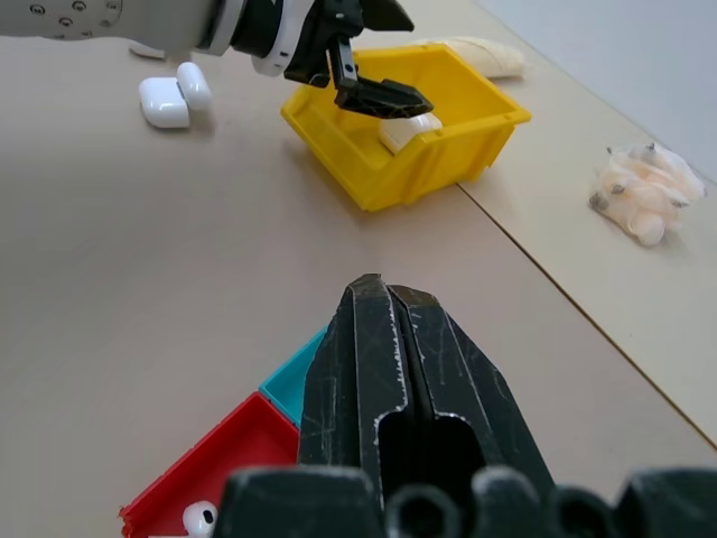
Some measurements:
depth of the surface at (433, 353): 7 cm
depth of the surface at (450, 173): 38 cm
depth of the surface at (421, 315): 7 cm
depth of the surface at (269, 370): 25 cm
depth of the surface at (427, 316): 7 cm
